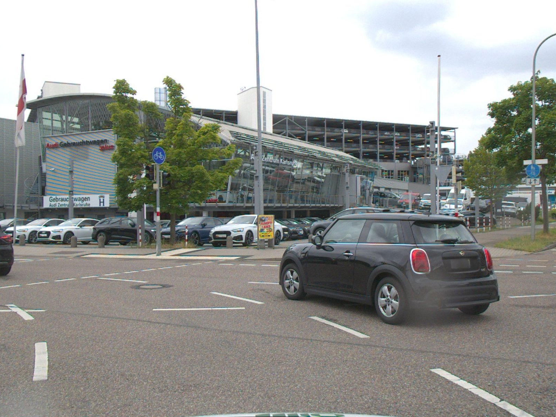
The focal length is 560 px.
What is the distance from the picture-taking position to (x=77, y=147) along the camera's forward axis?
50.5 metres

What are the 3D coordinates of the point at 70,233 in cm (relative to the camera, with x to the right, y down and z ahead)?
(-1092, 126, 2933)

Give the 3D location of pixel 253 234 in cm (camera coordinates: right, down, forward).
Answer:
(-110, 110, 2500)

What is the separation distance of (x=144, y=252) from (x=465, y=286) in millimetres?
16367

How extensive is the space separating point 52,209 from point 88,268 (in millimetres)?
37955

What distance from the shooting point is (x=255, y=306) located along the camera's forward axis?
8.86 metres

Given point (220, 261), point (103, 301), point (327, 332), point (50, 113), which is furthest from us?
point (50, 113)

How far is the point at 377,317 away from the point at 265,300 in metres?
2.30

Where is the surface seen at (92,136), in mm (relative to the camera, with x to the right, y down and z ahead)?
(-16508, -6074, 49664)

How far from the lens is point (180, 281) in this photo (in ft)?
40.2

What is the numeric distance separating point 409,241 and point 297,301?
228cm

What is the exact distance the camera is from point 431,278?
687 centimetres

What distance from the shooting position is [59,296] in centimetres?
993

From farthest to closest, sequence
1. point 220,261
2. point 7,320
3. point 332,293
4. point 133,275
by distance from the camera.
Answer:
point 220,261 → point 133,275 → point 332,293 → point 7,320

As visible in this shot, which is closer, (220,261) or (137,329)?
(137,329)

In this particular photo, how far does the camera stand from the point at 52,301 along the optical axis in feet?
30.6

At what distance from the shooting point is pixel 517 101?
2853 cm

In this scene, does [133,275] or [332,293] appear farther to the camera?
[133,275]

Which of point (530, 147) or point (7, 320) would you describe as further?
point (530, 147)

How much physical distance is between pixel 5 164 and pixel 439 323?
64.2 m

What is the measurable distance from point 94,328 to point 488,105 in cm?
2767

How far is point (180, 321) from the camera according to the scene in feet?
24.7

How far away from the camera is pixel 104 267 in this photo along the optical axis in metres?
16.0
